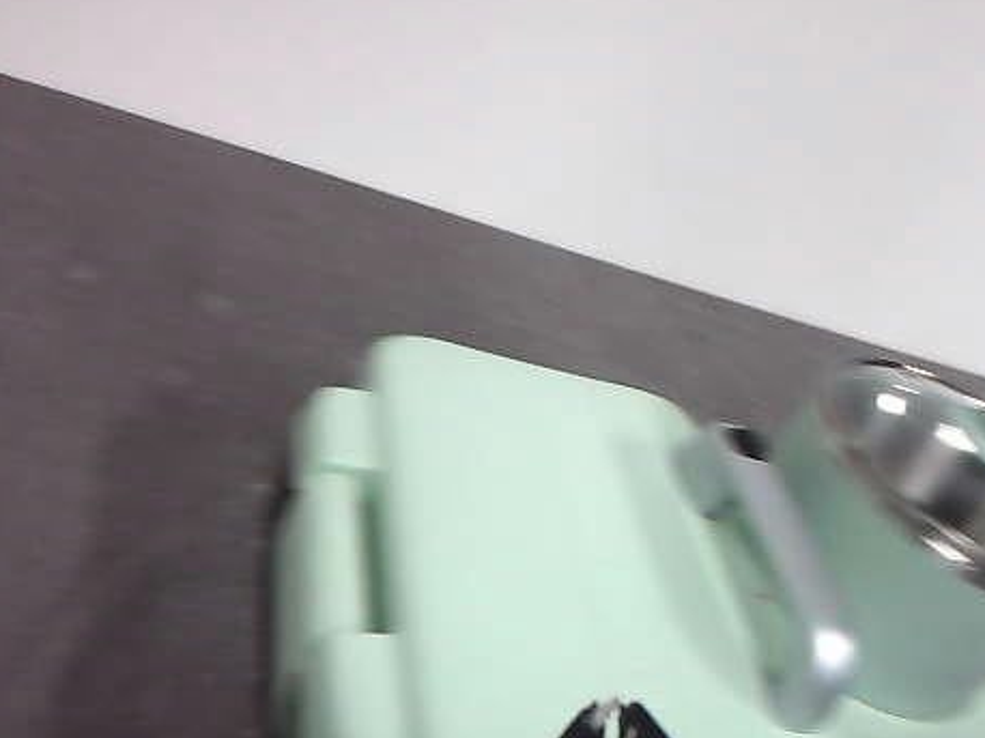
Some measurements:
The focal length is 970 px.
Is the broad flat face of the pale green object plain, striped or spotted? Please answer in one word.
Plain
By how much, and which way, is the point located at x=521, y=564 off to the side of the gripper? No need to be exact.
Approximately 33 mm left.
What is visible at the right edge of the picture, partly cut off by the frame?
It is a shiny, silver-coloured, rounded metallic part adjoining a green body.
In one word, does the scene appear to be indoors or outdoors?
Indoors
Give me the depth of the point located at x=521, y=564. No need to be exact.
Its depth is about 347 mm.
